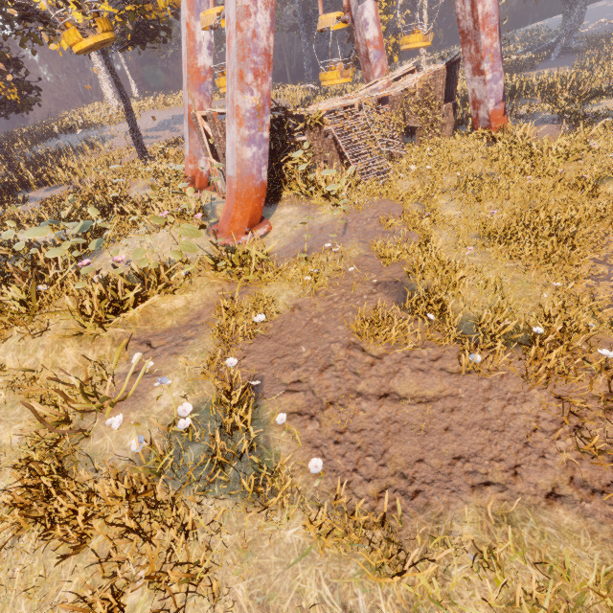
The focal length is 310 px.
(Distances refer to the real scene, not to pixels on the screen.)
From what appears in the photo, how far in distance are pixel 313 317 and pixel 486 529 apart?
188 inches

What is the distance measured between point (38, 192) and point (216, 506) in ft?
93.0

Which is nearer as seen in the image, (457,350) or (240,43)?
(457,350)

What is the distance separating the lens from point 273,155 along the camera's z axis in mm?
13992

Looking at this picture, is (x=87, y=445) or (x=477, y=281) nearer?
(x=87, y=445)

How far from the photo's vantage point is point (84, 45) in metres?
10.5

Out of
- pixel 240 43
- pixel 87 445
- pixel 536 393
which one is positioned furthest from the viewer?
pixel 240 43

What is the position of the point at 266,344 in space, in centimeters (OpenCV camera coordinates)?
(-88, 84, 679)

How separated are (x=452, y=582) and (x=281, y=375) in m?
3.83

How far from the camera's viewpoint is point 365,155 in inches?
558

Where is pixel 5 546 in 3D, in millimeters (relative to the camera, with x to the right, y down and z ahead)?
(-4515, 3596, 4594)

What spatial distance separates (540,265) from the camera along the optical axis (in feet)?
26.4

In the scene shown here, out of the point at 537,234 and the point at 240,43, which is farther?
the point at 240,43

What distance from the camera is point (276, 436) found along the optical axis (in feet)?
15.9

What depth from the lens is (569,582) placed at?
3.09 metres

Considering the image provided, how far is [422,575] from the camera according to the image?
3184 mm

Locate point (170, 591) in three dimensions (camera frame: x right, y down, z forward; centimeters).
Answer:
(-145, 302, 325)

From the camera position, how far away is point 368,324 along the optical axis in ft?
20.7

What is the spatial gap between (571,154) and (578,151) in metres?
0.87

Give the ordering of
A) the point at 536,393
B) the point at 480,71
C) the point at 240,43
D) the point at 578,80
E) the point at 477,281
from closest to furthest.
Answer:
the point at 536,393 → the point at 477,281 → the point at 240,43 → the point at 480,71 → the point at 578,80

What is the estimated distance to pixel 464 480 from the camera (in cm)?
421

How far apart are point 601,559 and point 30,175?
32.8 meters

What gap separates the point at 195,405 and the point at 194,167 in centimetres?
1612
